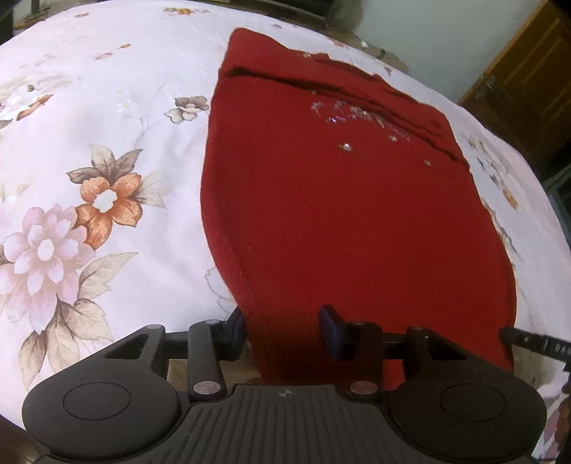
est. distance the red knit sweater at (x=342, y=200) to the white floral sheet at (x=89, y=178) (meters)	0.20
depth to the point at (x=162, y=240) (meters)	0.15
the red knit sweater at (x=342, y=200) depth value (meters)	0.22
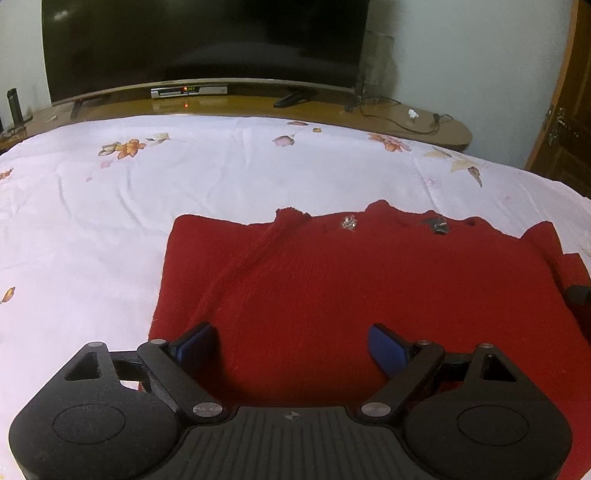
est. distance the large dark television at (x=204, y=39) to the white flowered sheet at (x=100, y=223) (meters)	0.76
depth to the large dark television at (x=204, y=39) (meters)	0.68
the wooden TV stand at (x=253, y=106) depth value (meters)	0.76
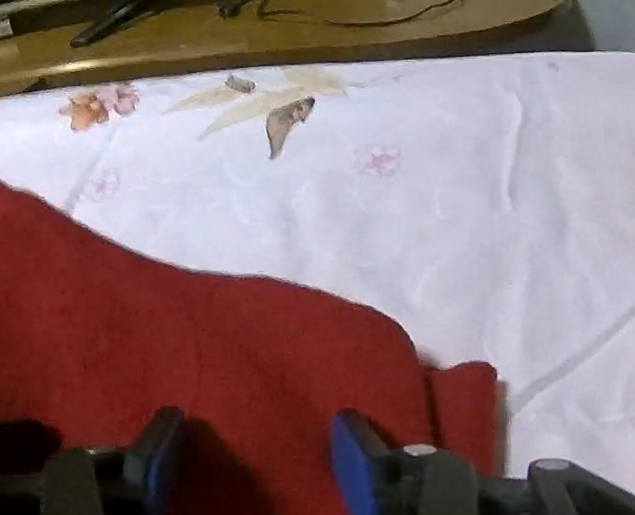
est. distance the wooden shelf at (x=361, y=4) to the point at (x=322, y=264) (meters)	0.62
depth to the point at (x=351, y=67) (meters)	0.41
the wooden shelf at (x=361, y=4) depth value (meters)	0.78
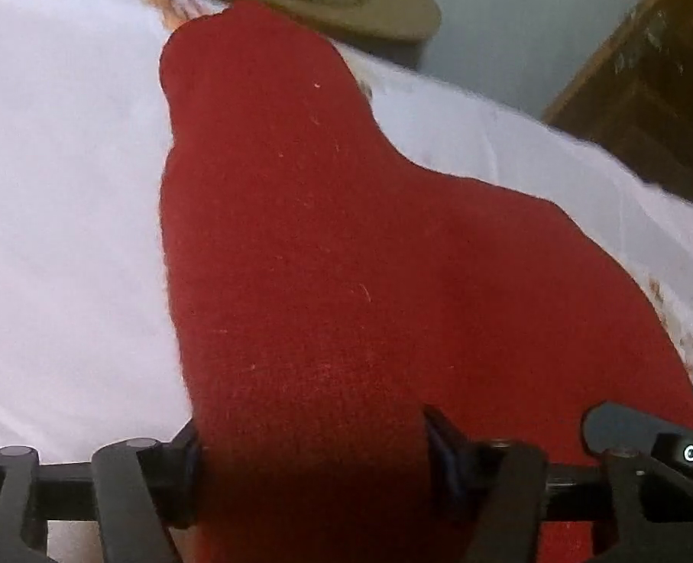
est. distance the point at (x=422, y=8) to the point at (x=445, y=116) (meters)	0.61
depth to the point at (x=33, y=482) (meters)	0.08
the point at (x=422, y=8) depth value (meters)	0.98
